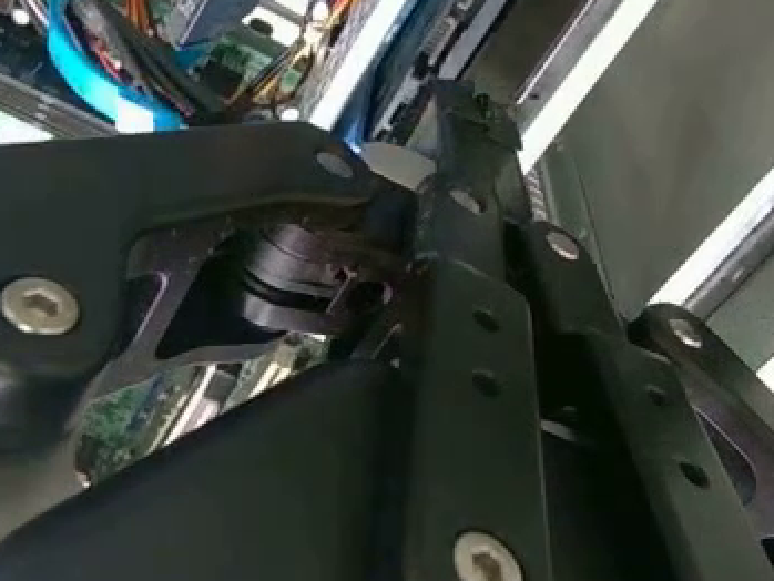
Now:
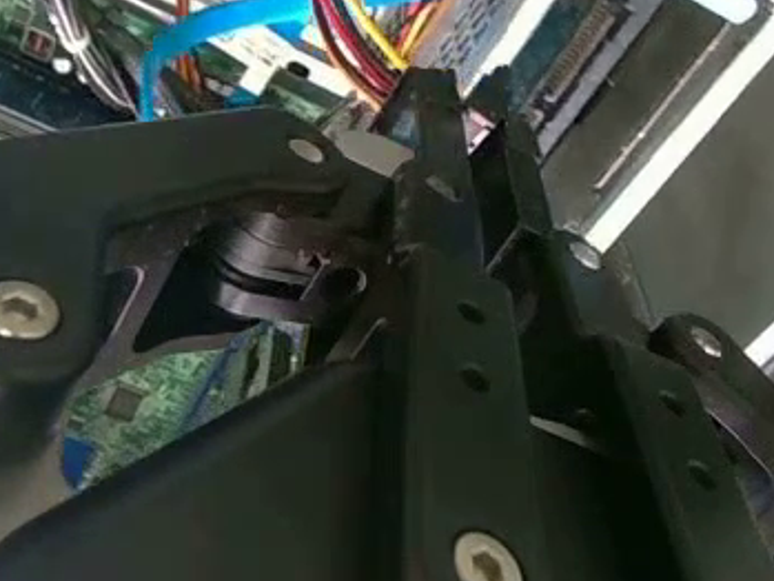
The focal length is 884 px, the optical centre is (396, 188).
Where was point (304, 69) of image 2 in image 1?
[268, 27]
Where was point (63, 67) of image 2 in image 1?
[22, 19]
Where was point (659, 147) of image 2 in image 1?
[578, 59]
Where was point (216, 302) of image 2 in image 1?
on the gripper
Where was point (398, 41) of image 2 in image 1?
out of view
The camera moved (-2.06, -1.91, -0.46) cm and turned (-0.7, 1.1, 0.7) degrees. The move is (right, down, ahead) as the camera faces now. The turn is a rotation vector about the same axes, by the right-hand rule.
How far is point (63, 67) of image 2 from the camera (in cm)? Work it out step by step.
In image 1: (22, 19)
Lens distortion: small
With the camera's turn undone = (22, 19) rotated by (0.7, -1.1, -0.7) degrees = (-1, 11)
Shift in x = -1 - 63 = -64 px
Pixels from centre = -1 - 396 = -397 px
Depth = (focal length · move right - pixels from centre · move ahead) / shift = (884 · (-2.06) - (-397) · (-0.46)) / (-64) = (-1821.04 - 182.62) / (-64) = -2003.66 / (-64) = 31.3 cm
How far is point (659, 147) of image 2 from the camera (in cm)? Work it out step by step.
In image 1: (578, 59)
Lens distortion: small
With the camera's turn undone = (578, 59) rotated by (0.7, -1.1, -0.7) degrees = (559, 46)
Shift in y = 46 - 147 = -101 px
Pixels from centre = 46 - 188 = -142 px
Depth = (focal length · move down - pixels from centre · move ahead) / shift = (884 · (-1.91) - (-142) · (-0.46)) / (-101) = (-1688.44 - 65.32) / (-101) = -1753.76 / (-101) = 17.4 cm
